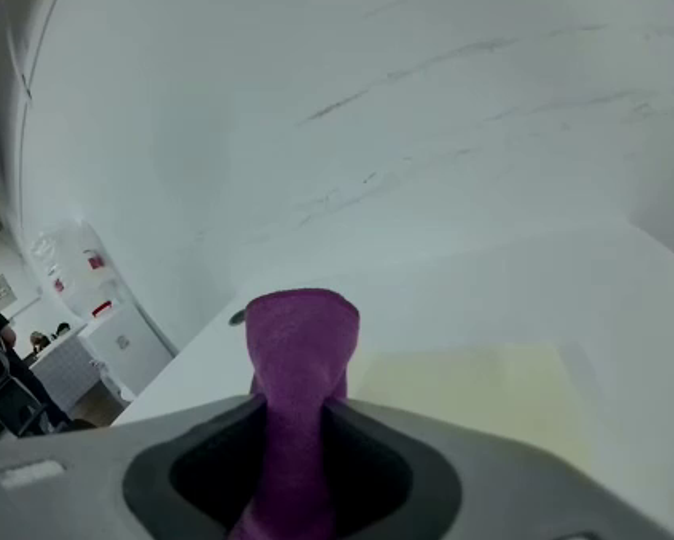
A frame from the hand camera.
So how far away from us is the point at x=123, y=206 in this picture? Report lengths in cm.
Approximately 61 centimetres
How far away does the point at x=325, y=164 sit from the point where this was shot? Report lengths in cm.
Approximately 41 centimetres
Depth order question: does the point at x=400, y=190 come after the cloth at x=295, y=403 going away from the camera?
Yes
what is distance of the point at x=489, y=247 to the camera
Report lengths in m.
Approximately 0.40 metres
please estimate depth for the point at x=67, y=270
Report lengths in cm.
Approximately 66 centimetres
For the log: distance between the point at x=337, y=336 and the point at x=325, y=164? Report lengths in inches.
Approximately 15 inches
